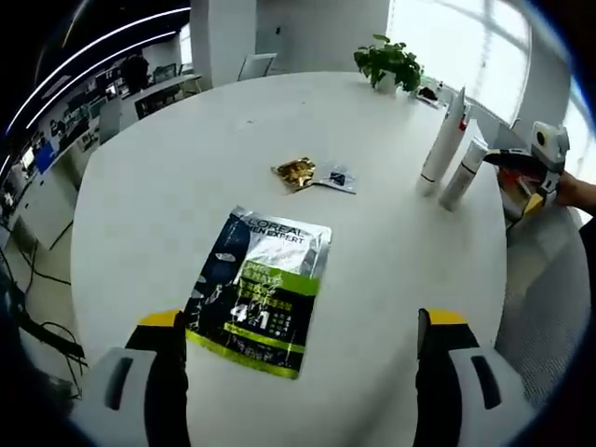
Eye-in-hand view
I need to know: is the point at (246, 351) over 8.3 centimetres from the camera? (yes/no) -> yes
which is nearer, the round white table at (186, 168) or the potted plant at (388, 63) -> the round white table
The point at (250, 73) — depth? -> 91.0 centimetres
distance from camera to the point at (156, 255)? -> 18.7 centimetres
Report the point-to-point distance between the point at (157, 209) and the point at (331, 168). -> 27.2 centimetres
Please estimate how far the round white table at (186, 168) lies from the potted plant at (388, 63). -> 95.6 centimetres
